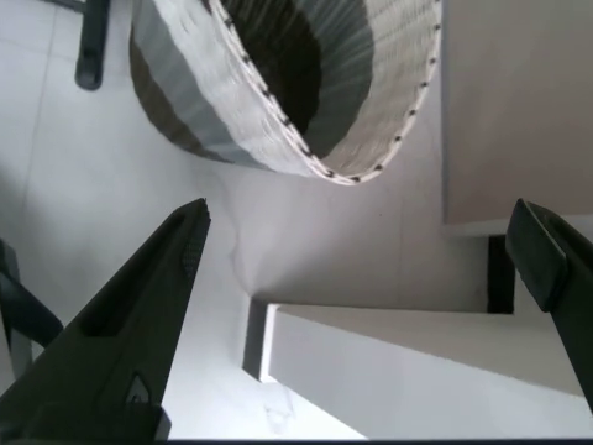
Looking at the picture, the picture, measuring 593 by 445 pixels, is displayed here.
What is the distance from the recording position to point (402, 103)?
20.62 inches

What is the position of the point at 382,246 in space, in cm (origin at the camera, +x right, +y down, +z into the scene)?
(22.2, 6.2, 102.2)

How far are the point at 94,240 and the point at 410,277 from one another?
0.747m

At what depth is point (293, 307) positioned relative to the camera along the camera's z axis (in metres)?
0.766

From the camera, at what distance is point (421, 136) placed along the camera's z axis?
3.622 ft

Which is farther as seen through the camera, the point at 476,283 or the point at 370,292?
the point at 476,283

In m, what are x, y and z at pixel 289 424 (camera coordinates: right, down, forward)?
(-0.014, 0.445, 0.882)

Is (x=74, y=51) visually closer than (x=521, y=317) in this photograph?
Yes

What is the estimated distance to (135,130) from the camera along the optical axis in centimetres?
77.2

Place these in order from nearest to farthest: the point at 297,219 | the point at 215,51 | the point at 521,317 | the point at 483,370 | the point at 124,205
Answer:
the point at 483,370 < the point at 215,51 < the point at 124,205 < the point at 297,219 < the point at 521,317

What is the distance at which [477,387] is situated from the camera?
0.367 m

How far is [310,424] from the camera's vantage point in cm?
90.6

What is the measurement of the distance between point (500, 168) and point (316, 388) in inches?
28.79

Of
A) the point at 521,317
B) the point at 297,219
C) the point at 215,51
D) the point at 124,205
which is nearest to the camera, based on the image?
the point at 215,51

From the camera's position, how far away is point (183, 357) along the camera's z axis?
79.3 centimetres

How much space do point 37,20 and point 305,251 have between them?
65.0 cm

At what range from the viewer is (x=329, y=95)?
72.2 cm

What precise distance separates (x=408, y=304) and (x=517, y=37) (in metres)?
0.739

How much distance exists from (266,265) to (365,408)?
431 mm

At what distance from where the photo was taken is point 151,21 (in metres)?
0.525

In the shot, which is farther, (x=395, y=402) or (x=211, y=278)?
(x=211, y=278)

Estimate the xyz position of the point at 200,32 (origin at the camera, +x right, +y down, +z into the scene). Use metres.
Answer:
(-0.101, -0.201, 0.435)

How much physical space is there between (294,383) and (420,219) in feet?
1.995
